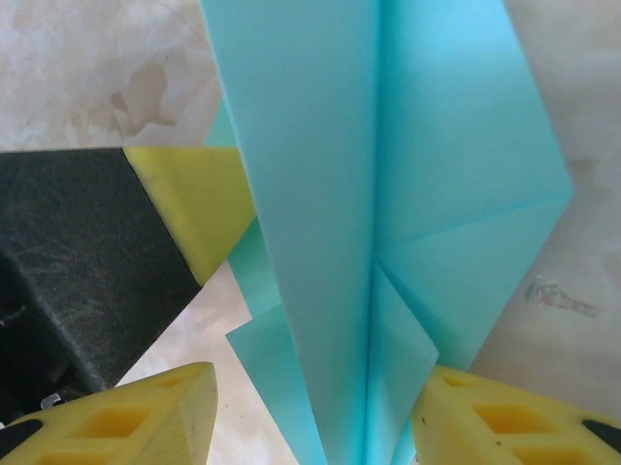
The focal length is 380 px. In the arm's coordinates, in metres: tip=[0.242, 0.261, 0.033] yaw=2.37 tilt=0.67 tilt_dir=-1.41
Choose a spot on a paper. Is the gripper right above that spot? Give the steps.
Paper: at (404, 165)
Where the gripper would land: (357, 348)
Offset right in the picture ≈ 0.017 m
Offset up in the picture ≈ 0.053 m
Picture right, in the arm's axes = (cos(yaw), sin(yaw)) = (cos(2.37), sin(2.37)) = (-0.717, 0.697)
Picture up, in the arm's axes = (-sin(yaw), cos(yaw)) = (-0.697, -0.717)
Move = offset right × picture right + offset up × picture up = 0.017 × (-0.717, 0.697) + 0.053 × (-0.697, -0.717) = (-0.049, -0.026) m
Goal = tip + move = (0.242, 0.261) + (-0.049, -0.026) = (0.193, 0.235) m
Distance to move = √((-0.049)² + (-0.026)²) = 0.055 m
Lined up (within 0.02 m)? 0.055 ≥ 0.02, so no
